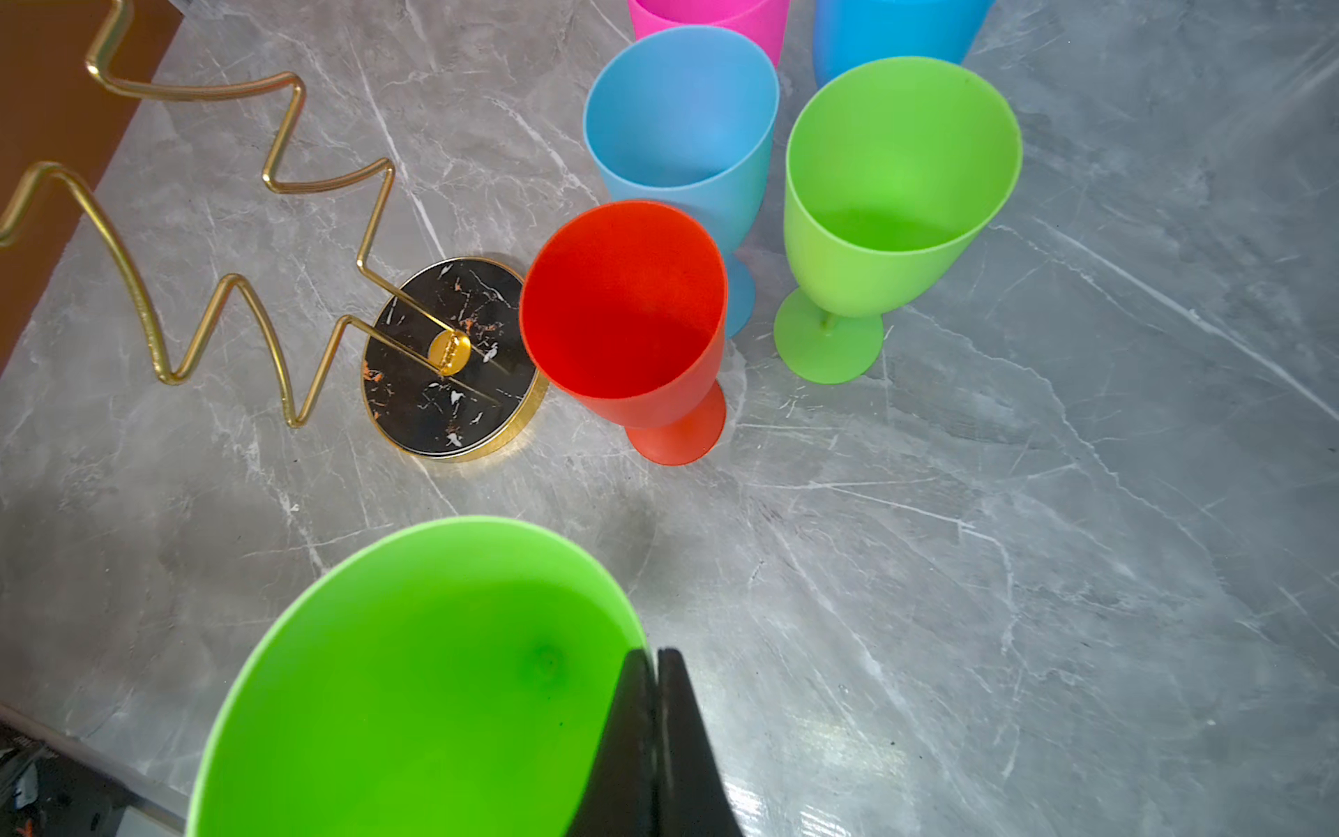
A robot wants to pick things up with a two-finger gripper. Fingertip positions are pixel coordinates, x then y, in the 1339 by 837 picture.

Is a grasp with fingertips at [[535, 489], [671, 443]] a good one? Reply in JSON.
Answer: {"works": false, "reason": "slips"}

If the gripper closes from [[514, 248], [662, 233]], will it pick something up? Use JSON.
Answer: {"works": false, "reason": "finger_hits_object"}

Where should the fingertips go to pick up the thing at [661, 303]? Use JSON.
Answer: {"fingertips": [[584, 430], [742, 292]]}

